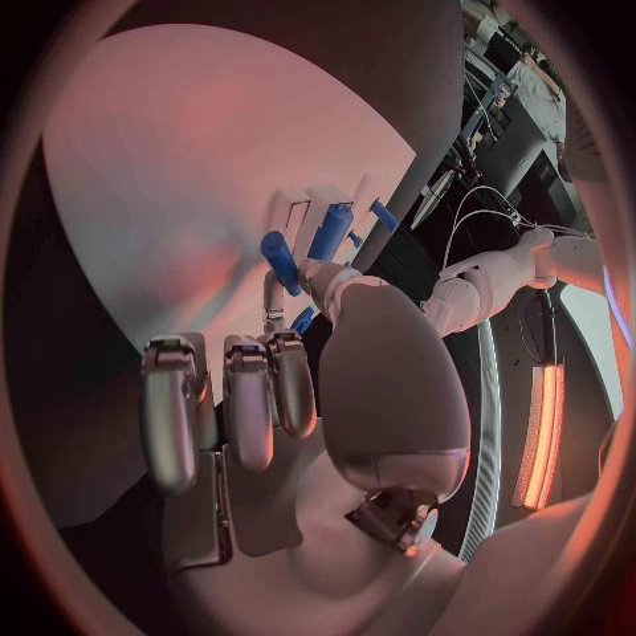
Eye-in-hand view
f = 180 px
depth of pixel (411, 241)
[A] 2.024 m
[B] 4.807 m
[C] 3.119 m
A
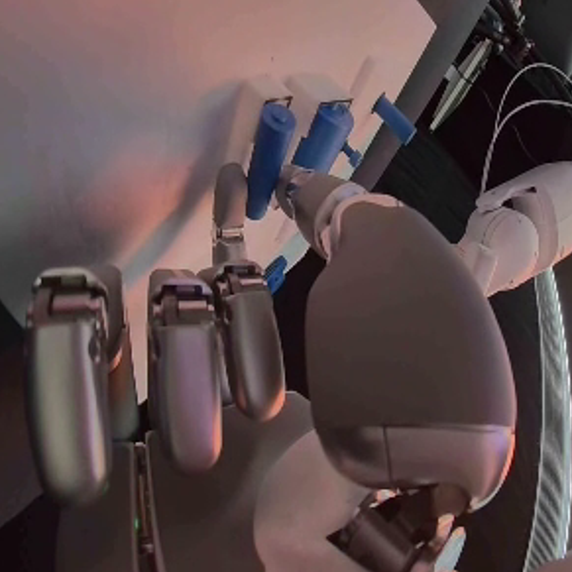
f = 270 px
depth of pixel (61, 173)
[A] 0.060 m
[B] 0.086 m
A
